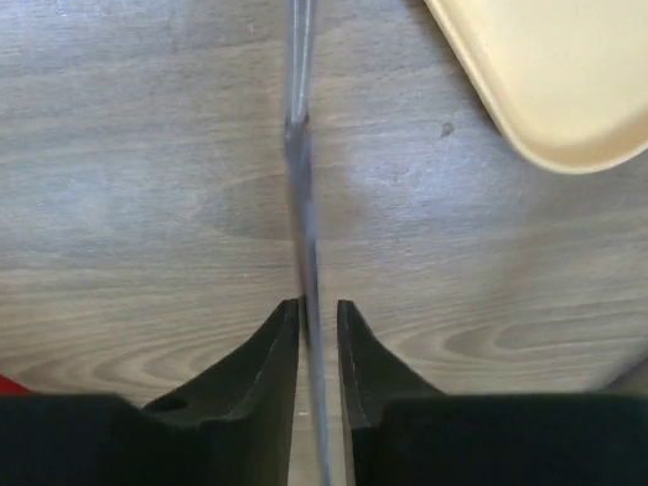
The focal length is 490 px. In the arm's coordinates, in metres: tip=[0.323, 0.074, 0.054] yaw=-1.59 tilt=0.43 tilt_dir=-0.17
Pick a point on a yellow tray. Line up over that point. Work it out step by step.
Yellow tray: at (594, 48)
Spot straight below the gripper: (312, 252)
Gap right in the picture ≈ 0.094 m
Gap up in the picture ≈ 0.071 m
Picture right, in the arm's axes = (cos(yaw), sin(yaw)) = (cos(-1.59), sin(-1.59)) = (-0.019, -1.000)
Picture up, in the arm's axes = (-sin(yaw), cos(yaw)) = (1.000, -0.019)
Move = gap right · picture right + gap up · picture up = 0.094 · (-0.019, -1.000) + 0.071 · (1.000, -0.019) = (0.069, -0.095) m
New position = tip + move = (0.323, 0.074) + (0.069, -0.095) = (0.392, -0.021) m
Length of the move = √(0.069² + (-0.095)²) = 0.117 m
Lined up already (within 0.02 m)? 0.117 ≥ 0.02, so no
